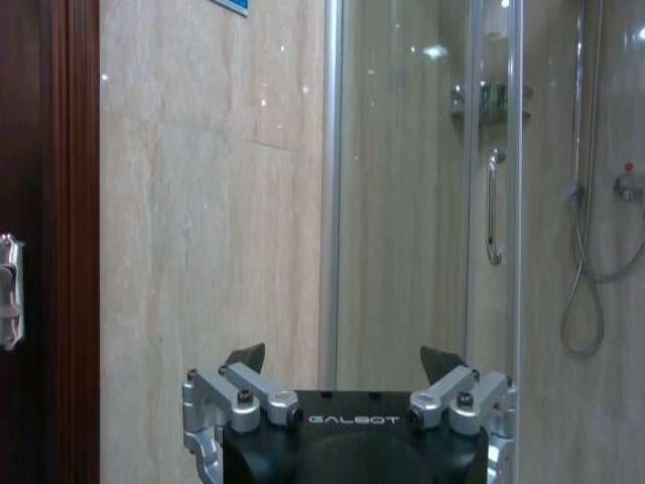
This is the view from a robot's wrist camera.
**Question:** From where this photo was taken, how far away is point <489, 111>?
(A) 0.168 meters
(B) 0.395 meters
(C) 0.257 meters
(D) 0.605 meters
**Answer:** D

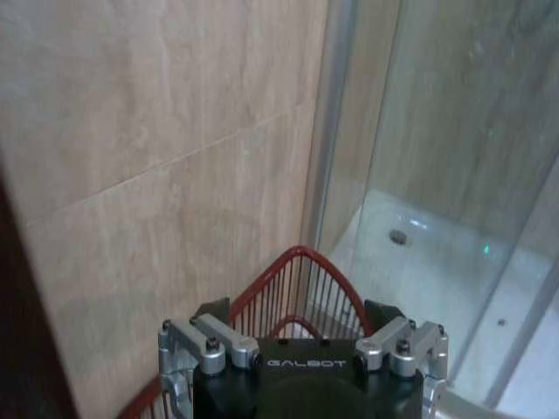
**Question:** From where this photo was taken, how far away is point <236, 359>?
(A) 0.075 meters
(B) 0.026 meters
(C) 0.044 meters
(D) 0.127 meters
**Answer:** D

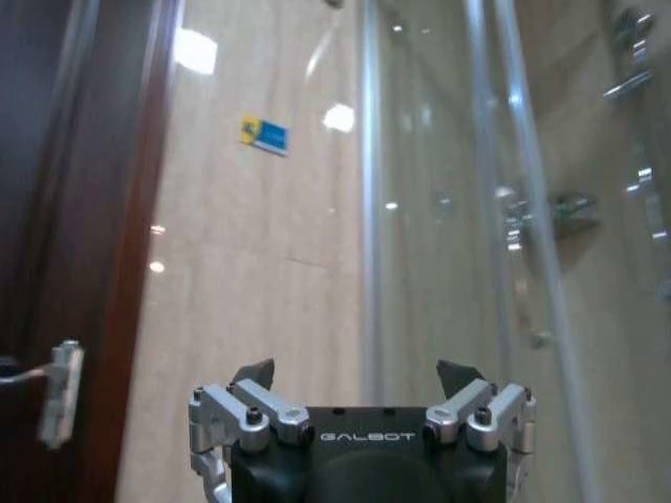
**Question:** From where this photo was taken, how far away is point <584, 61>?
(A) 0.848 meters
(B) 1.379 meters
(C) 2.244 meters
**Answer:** B

